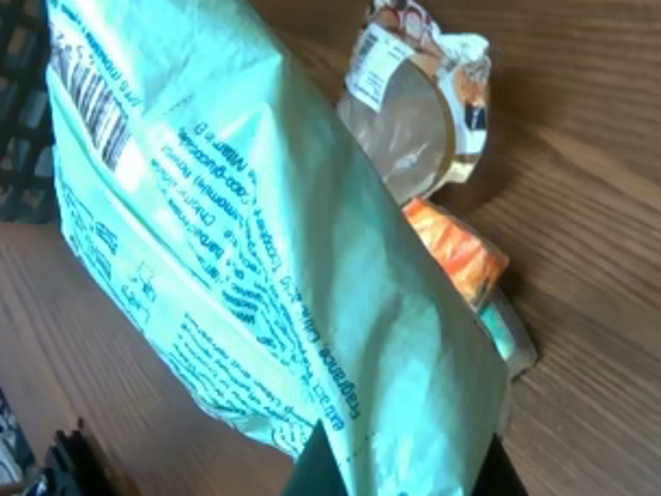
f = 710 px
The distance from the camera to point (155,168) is four inches.
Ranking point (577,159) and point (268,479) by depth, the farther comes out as point (268,479).
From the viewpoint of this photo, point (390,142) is fourteen inches away.
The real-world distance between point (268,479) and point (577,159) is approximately eleven inches.
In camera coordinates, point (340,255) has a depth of three inches.
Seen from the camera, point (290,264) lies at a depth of three inches.
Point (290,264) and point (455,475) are one inch apart.
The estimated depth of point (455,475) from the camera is three inches.
